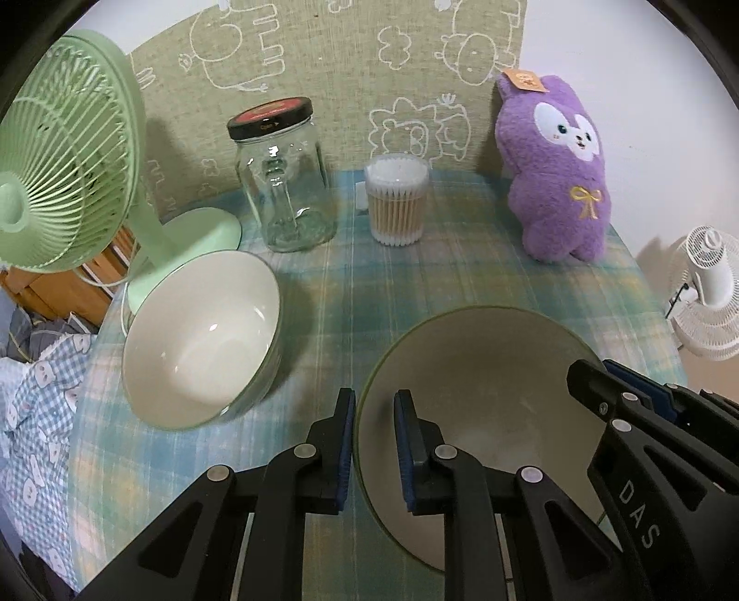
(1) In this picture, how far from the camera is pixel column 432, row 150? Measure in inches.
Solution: The depth is 11.9 inches.
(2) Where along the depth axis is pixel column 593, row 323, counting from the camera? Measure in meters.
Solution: Close to 0.207 meters.
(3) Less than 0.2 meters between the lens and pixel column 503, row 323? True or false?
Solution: True
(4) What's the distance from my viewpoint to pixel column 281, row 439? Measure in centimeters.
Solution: Approximately 17.5 centimeters.
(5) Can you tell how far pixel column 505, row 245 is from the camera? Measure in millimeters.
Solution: Close to 261 millimeters.
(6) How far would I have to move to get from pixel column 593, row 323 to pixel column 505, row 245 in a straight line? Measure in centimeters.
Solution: Straight line: 11.9 centimeters.
